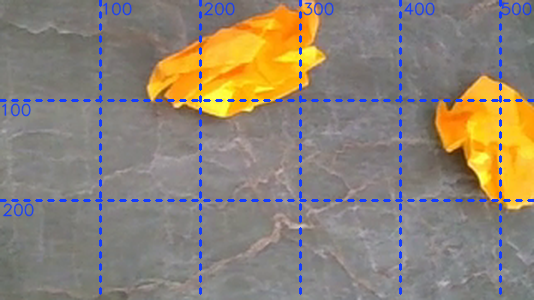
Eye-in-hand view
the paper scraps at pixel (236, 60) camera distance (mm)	201
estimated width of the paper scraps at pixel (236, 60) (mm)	27
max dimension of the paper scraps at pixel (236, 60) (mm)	51
